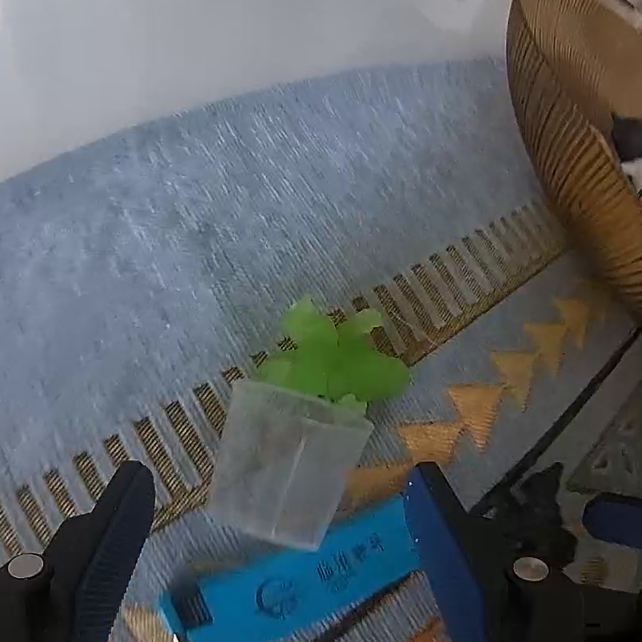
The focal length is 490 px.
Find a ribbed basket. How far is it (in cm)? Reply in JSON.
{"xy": [580, 64], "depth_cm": 24.1}
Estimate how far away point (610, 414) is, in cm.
18.0
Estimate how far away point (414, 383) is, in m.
0.162
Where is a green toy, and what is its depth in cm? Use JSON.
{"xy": [335, 363], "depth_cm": 13.9}
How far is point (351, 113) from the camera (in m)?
0.198
